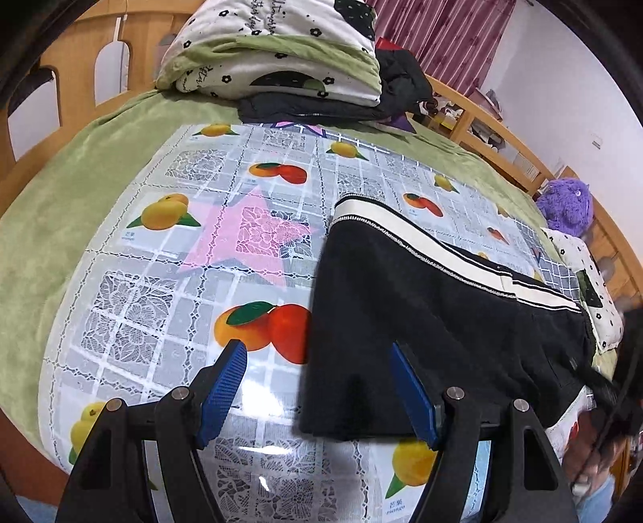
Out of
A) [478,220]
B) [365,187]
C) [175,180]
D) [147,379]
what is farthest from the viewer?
[478,220]

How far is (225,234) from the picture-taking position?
0.237m

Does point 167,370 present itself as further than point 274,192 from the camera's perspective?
No

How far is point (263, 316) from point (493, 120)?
129.2cm

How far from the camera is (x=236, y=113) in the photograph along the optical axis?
0.456m

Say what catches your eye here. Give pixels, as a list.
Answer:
- bed [80,169]

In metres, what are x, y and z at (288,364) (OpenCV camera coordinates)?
(-0.021, 0.063, 0.177)

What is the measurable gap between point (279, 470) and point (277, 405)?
0.048 metres

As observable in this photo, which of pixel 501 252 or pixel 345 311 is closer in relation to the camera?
pixel 345 311

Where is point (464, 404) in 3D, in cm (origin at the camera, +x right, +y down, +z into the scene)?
(5.0, 4.2, 6.5)

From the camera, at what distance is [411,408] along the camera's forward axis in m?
0.080

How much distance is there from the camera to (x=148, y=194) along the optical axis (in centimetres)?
24.0

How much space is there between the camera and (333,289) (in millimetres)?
199

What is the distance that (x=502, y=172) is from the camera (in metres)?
0.981

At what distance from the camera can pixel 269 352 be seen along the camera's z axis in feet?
0.586

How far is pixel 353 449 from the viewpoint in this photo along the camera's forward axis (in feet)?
0.490

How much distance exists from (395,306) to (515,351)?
6.83 inches

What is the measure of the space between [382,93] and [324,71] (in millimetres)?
200
